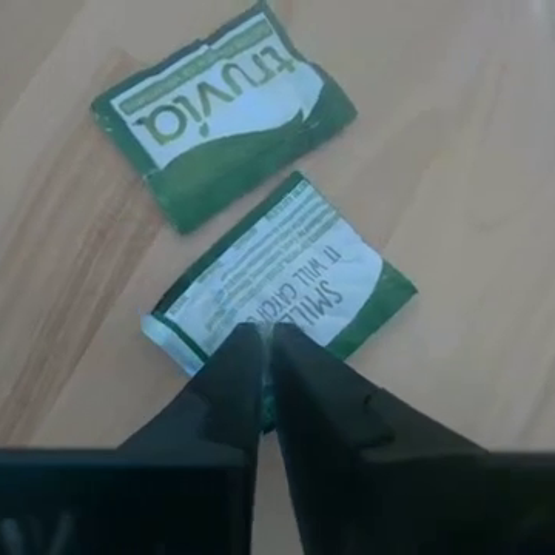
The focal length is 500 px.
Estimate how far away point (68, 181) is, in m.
0.10
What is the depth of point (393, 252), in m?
0.10
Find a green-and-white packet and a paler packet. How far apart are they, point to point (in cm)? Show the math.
Green-and-white packet: pixel (292, 270), depth ≈ 10.1 cm
Paler packet: pixel (216, 116), depth ≈ 10.4 cm
Gap across the image ≈ 3.5 cm
Depth gap = 10.4 - 10.1 = 0.3 cm
Straight-line distance = sqrt(gap across the image^2 + depth gap^2) = sqrt(3.5^2 + 0.3^2) = 3.5 cm
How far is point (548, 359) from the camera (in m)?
0.10
